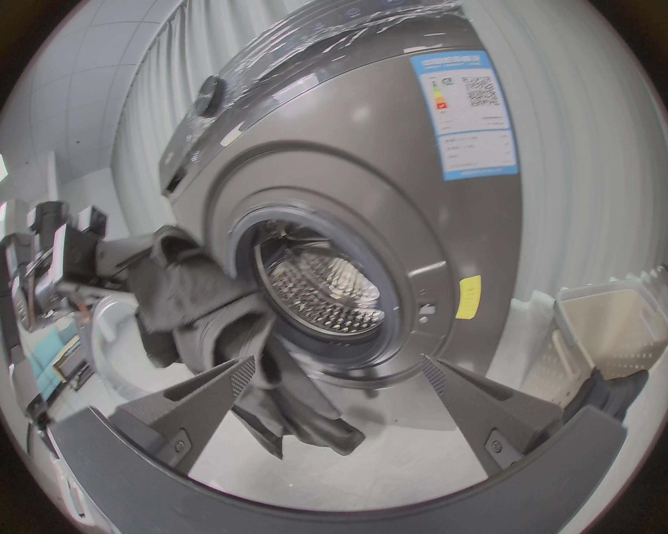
What's the depth of point <492, 327> in this frame, in millimetres?
167 millimeters
What's the depth of point <439, 208> in this frame, in millimetres?
141 millimeters
What's the depth of point <426, 189> in this frame, in millimetres?
138 millimeters
What's the depth of point <345, 339> in this frame, in millimetres?
388 millimeters
What's the depth of point <422, 395> in this frame, in millimetres?
279 millimeters
What's the depth of point <464, 176> in this frame, in millimetres?
119 millimeters
Measure point <464, 176> to point <426, 189>, straight line. (in millimetres)
34 millimeters
please estimate depth for point <265, 280>
(in millimetres)
411 millimeters
